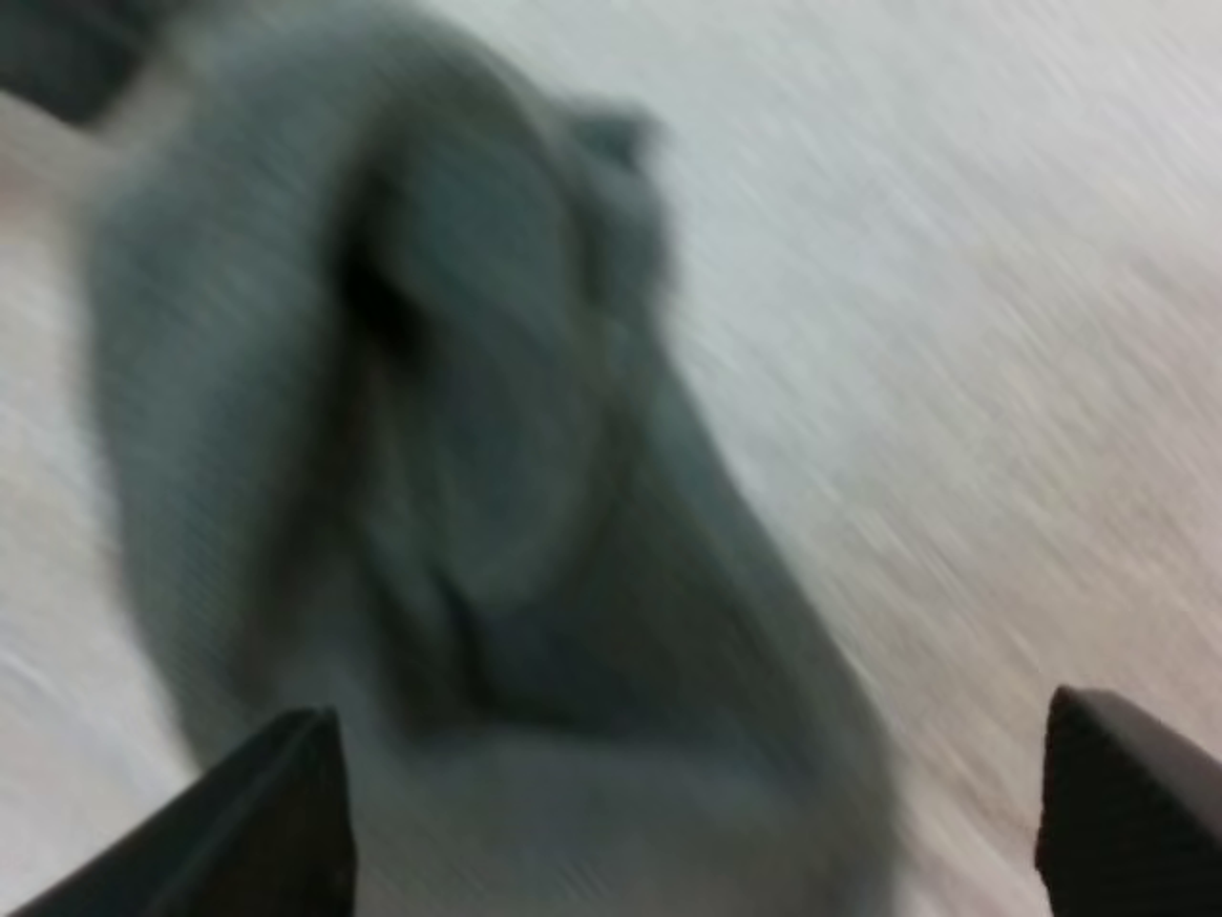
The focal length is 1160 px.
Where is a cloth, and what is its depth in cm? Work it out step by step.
Pixel: (497, 480)
Edges: (132, 620), (694, 405)
Size in the image = √((694 - 132)² + (620 - 405)²) = 602 px
Actual size ≈ 14.7 cm
Distance from the camera = focal length × actual size / size in the image = 1160 × 14.7 / 602 = 28.3 cm
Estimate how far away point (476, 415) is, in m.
0.261
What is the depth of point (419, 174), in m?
0.270
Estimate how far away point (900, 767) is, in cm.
26.9
